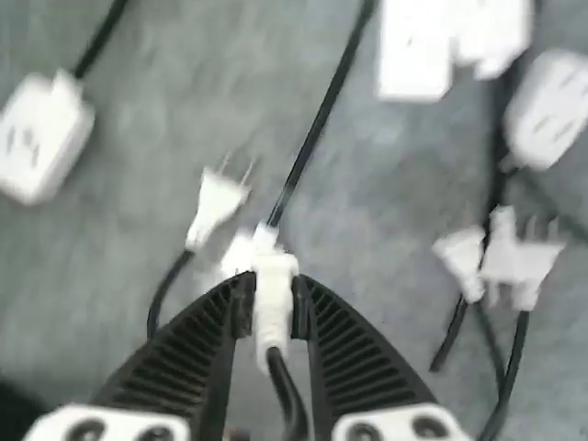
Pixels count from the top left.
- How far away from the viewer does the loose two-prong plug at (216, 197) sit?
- 0.207 m
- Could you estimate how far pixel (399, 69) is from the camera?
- 0.186 m
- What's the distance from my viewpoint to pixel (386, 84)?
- 0.193 m
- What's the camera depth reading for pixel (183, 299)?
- 0.230 m
